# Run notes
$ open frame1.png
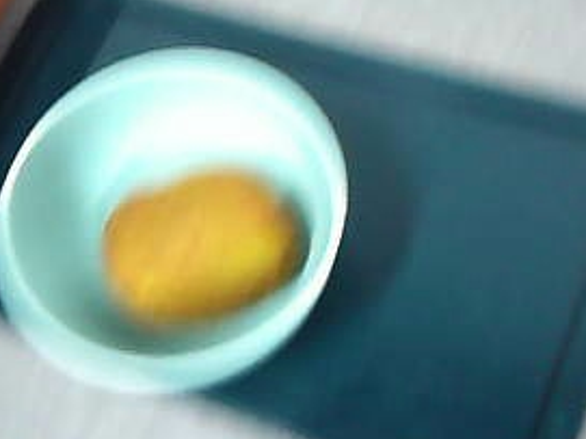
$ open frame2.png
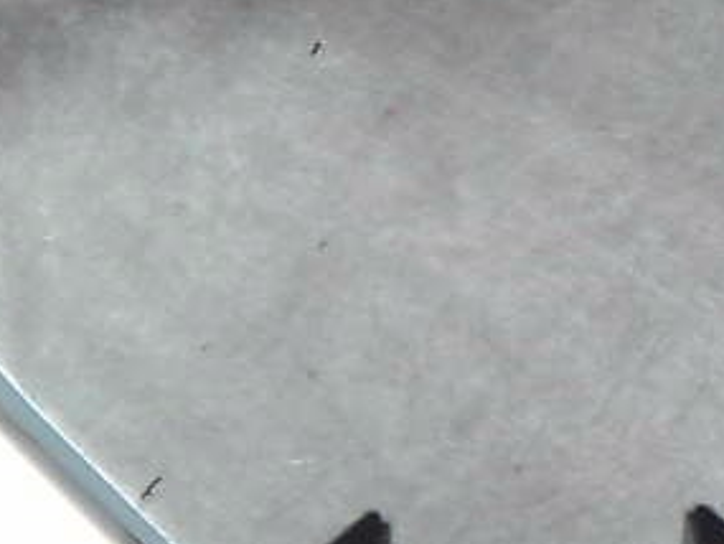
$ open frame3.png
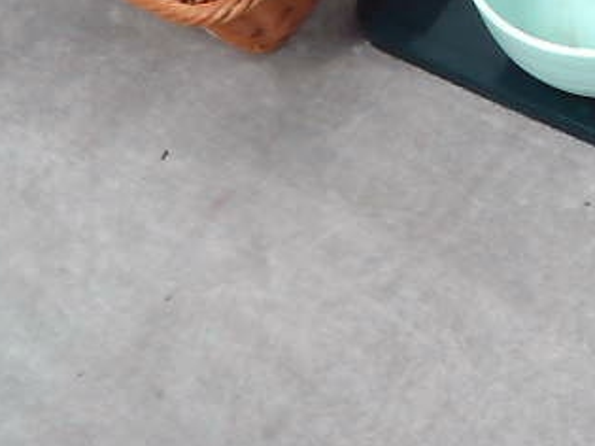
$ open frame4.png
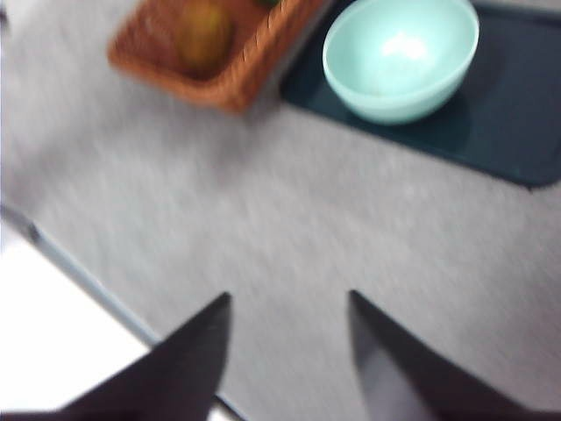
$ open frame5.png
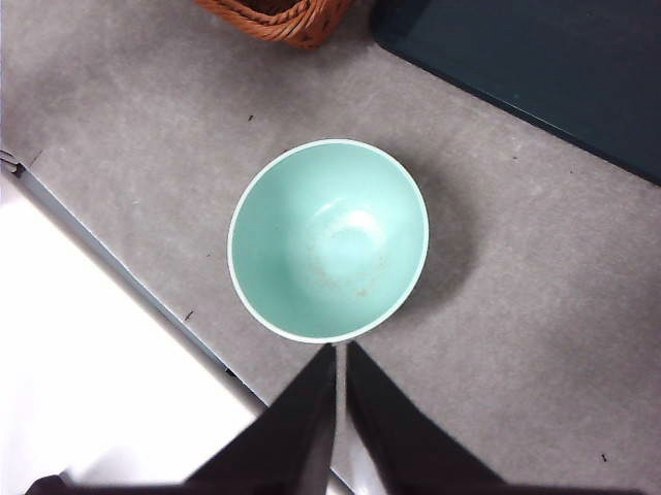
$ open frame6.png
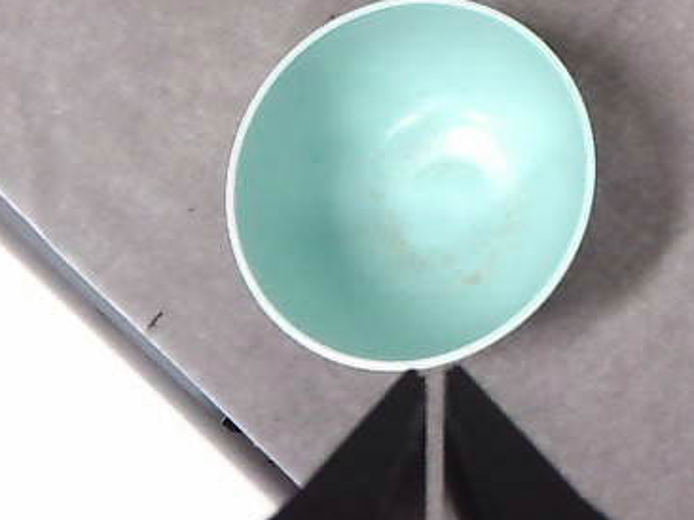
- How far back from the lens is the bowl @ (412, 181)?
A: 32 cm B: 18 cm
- A: 32 cm
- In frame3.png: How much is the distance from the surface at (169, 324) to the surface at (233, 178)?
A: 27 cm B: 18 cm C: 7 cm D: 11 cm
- C: 7 cm
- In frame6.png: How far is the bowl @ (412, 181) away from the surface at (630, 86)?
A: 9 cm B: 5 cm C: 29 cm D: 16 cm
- A: 9 cm
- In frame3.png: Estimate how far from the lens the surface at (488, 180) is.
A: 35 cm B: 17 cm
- A: 35 cm
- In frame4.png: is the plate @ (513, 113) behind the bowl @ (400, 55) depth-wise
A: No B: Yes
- A: No
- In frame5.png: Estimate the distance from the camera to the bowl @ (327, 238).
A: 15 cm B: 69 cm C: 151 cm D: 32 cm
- D: 32 cm
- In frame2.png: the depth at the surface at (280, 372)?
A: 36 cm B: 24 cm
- A: 36 cm
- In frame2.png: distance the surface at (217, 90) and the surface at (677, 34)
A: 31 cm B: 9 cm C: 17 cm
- C: 17 cm
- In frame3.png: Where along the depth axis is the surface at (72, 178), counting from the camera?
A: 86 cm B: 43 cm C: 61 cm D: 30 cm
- B: 43 cm
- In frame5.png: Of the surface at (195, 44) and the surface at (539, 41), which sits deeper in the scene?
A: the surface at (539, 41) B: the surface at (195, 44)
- B: the surface at (195, 44)
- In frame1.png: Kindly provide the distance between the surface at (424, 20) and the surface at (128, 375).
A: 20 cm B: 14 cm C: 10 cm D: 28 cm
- A: 20 cm
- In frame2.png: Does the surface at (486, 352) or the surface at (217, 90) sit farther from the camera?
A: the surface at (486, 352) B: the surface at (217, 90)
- B: the surface at (217, 90)
